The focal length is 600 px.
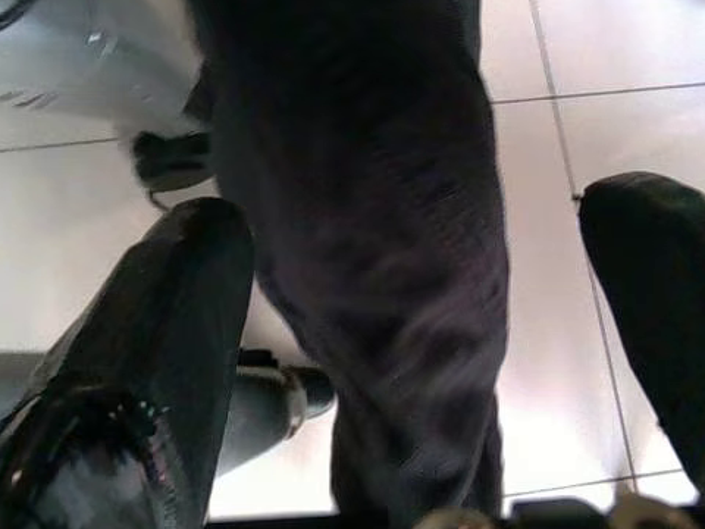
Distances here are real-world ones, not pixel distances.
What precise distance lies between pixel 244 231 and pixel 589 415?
0.81m

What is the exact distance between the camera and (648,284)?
8.0 centimetres

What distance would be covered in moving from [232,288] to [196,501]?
0.096 feet

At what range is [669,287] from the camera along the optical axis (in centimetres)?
7.5

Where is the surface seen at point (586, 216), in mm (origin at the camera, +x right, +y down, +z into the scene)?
(42, -9, 103)

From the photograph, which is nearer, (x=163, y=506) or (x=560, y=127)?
(x=163, y=506)

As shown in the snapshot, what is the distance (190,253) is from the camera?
0.08 m

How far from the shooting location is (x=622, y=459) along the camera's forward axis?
2.567 feet

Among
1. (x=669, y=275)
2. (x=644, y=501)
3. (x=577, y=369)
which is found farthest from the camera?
(x=577, y=369)

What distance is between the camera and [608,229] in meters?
0.09

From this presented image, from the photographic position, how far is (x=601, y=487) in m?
0.78

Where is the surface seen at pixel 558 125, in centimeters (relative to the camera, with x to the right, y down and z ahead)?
(31.6, -21.2, 87.5)

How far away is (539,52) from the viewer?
0.90 metres

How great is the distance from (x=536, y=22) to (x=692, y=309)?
0.96 metres

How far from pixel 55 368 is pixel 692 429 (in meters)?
0.07

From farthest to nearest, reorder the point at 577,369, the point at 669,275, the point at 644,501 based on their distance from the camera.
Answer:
the point at 577,369, the point at 669,275, the point at 644,501

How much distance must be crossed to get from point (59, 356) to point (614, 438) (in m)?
0.85

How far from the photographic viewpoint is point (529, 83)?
887mm

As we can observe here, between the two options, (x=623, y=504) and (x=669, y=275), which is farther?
(x=669, y=275)

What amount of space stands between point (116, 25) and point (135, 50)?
0.077ft

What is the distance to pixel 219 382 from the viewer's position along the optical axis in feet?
0.26

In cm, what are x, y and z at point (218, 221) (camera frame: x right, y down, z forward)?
(-2.0, -0.7, 8.9)
